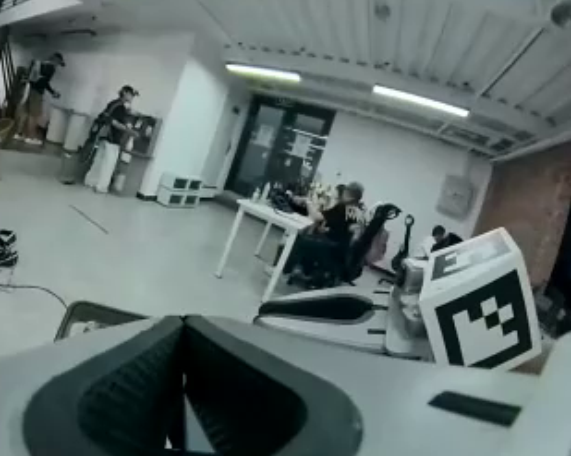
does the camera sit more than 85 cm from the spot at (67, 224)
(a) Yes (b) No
(a) Yes

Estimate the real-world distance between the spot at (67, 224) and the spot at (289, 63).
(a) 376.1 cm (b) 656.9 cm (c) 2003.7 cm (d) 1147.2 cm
(a) 376.1 cm

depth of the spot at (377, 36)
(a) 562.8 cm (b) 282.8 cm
(b) 282.8 cm

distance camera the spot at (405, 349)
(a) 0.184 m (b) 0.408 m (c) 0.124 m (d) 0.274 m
(a) 0.184 m

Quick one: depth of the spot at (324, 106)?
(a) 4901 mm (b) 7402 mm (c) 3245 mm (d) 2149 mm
(a) 4901 mm

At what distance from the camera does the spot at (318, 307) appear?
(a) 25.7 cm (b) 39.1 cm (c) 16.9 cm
(a) 25.7 cm

